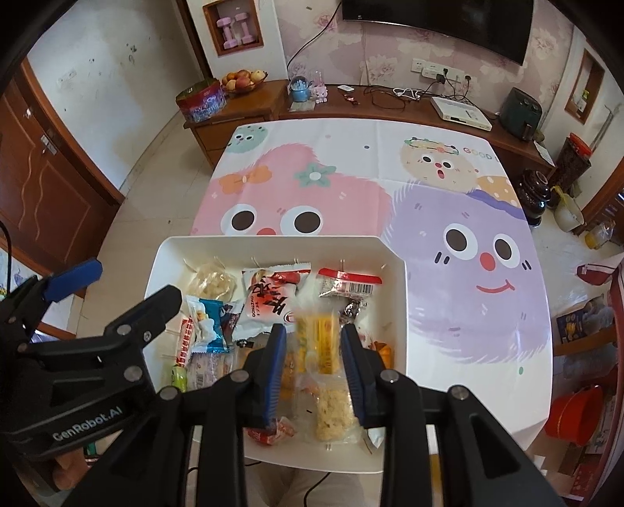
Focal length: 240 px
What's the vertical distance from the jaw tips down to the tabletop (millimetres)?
174mm
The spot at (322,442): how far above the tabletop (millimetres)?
21mm
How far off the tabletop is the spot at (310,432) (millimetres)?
16mm
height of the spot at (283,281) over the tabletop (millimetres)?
48mm
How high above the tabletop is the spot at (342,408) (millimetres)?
32mm
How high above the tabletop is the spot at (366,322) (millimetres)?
0mm
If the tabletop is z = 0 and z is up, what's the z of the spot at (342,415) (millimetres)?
31mm
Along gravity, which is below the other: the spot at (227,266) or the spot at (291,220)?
the spot at (291,220)
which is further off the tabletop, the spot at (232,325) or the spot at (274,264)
the spot at (232,325)
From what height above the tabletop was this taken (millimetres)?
306mm
